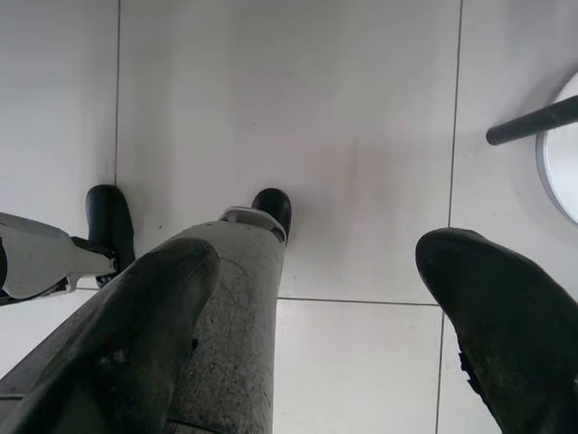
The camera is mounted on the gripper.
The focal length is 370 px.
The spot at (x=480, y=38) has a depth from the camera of 53.8 cm.
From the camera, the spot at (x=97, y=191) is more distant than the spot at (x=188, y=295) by 47.9 cm.
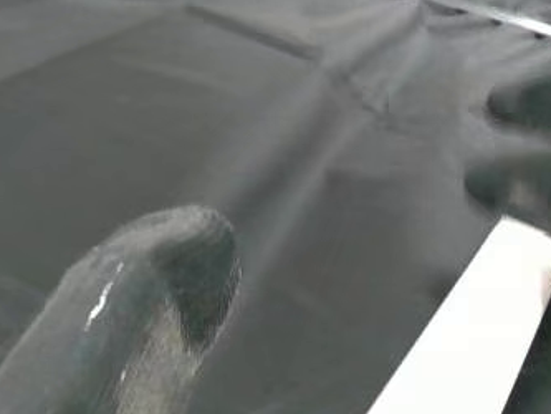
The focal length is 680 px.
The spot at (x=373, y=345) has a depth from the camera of 19.0 cm.
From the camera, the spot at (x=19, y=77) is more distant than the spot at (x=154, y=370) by 23.3 cm.
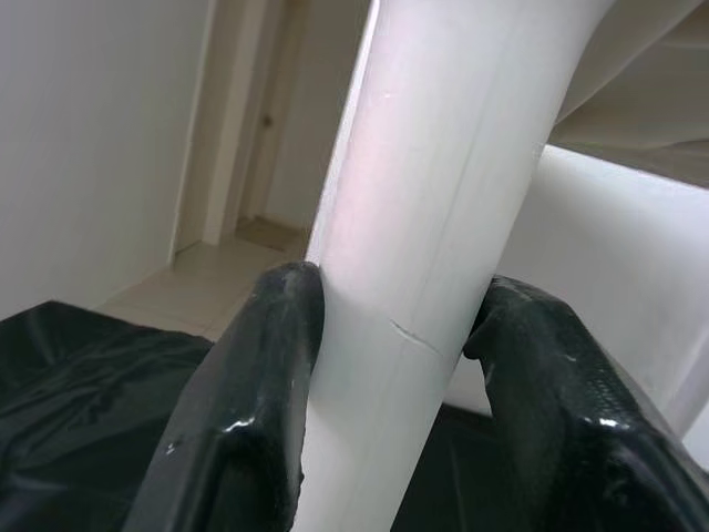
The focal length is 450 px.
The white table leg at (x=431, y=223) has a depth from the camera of 8.0 cm.
